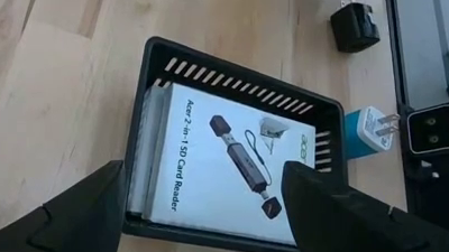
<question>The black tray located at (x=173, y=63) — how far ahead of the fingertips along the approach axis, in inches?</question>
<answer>5.4 in</answer>
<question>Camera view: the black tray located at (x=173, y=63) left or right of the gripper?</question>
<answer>left</answer>
